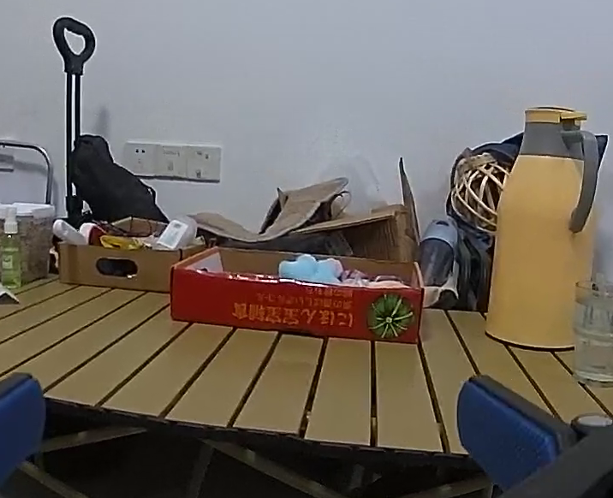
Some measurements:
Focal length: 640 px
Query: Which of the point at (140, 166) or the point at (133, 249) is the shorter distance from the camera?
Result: The point at (133, 249)
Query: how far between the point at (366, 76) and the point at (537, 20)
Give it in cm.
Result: 47cm
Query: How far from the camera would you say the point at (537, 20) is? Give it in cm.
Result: 147cm
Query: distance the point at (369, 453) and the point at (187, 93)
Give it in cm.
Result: 126cm
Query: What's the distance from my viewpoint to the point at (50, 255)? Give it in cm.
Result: 106cm
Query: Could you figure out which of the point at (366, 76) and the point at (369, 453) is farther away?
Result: The point at (366, 76)
